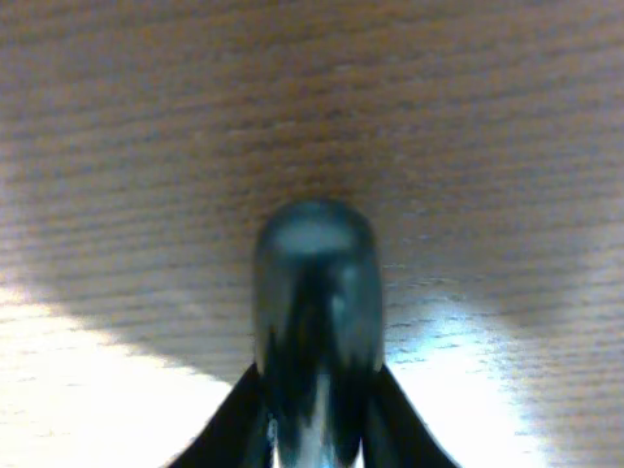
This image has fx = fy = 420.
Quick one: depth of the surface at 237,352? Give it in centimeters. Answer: Around 9.4 cm.
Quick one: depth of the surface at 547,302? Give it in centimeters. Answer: Around 8.5 cm.
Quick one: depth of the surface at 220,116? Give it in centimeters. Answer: Around 7.2 cm.
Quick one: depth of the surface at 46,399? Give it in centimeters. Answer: Around 10.2 cm.
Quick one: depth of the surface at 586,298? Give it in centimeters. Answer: Around 8.4 cm.
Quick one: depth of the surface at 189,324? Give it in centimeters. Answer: Around 9.1 cm.
